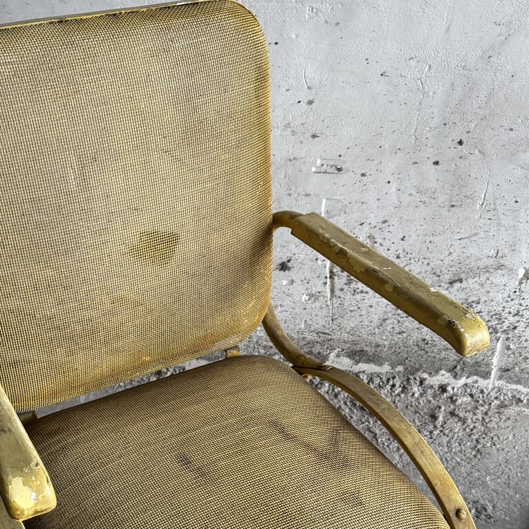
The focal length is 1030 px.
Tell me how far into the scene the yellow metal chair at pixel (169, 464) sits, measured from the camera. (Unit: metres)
1.27 m
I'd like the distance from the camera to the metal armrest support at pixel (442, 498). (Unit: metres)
1.27 m
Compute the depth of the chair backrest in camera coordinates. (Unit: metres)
1.29 m
